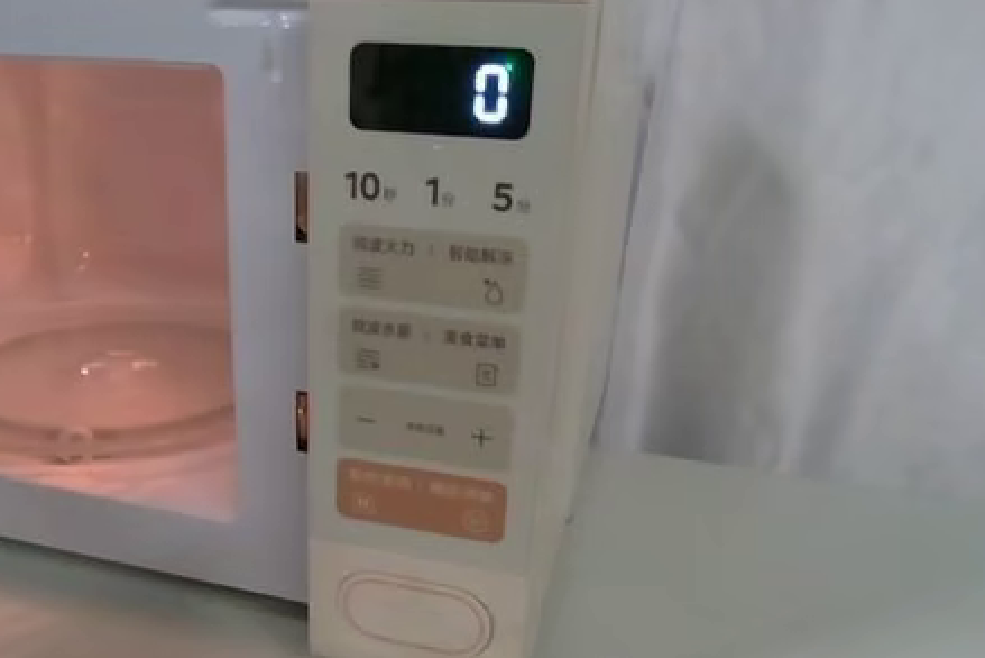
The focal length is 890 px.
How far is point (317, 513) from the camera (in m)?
0.311
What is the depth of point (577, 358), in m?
0.309
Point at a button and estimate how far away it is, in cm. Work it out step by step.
Position in the image: (404, 616)
Edge pixels: (340, 596), (493, 631)
Size in pixels = sqrt((493 - 340)^2 + (631 - 596)^2) = 157 px
Physical size: about 5.6 cm
Distance from the camera = focal length * physical size / size in pixels = 890 * 5.6 / 157 = 31.7 cm
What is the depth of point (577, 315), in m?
0.287
